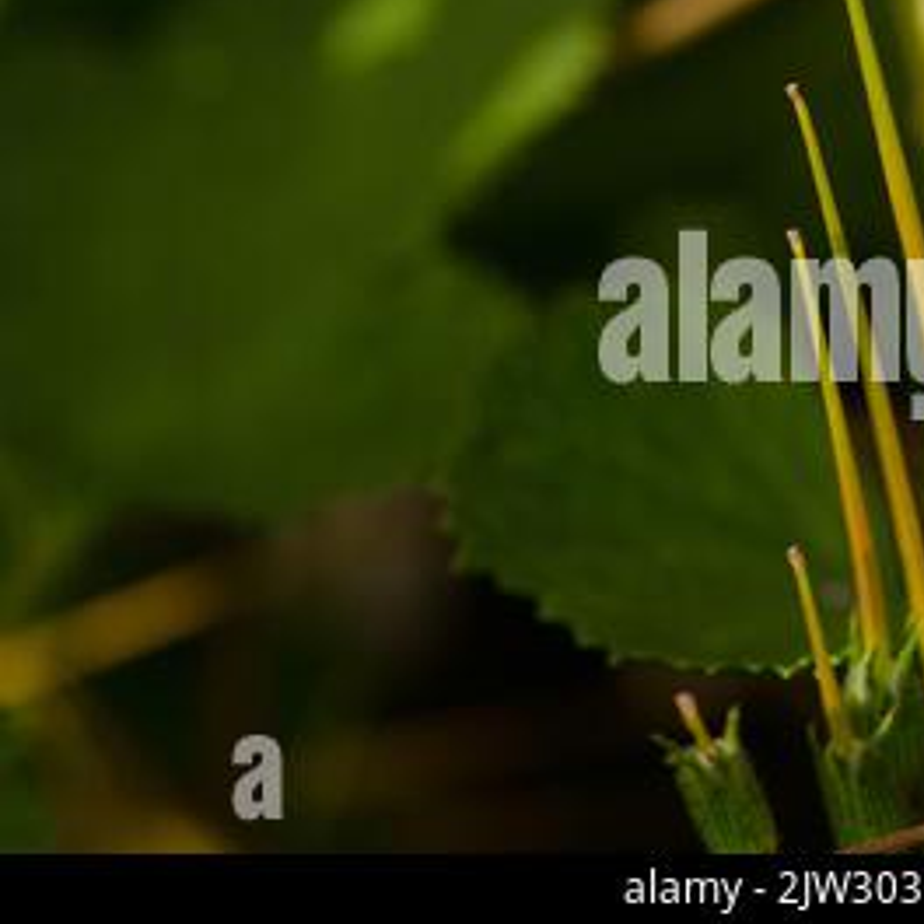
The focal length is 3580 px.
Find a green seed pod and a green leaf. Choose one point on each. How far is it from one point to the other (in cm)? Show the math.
Green seed pod: at (883, 750), depth ≈ 15.3 cm
Green leaf: at (649, 505), depth ≈ 17.7 cm
Difference across the image ≈ 1.5 cm
Depth difference = 17.7 - 15.3 = 2.4 cm
Total distance = √(difference across the image² + depth difference²) = √(1.5² + 2.4²) = 2.8 cm
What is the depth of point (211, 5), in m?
0.224
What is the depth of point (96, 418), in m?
0.211
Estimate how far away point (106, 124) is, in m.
0.222
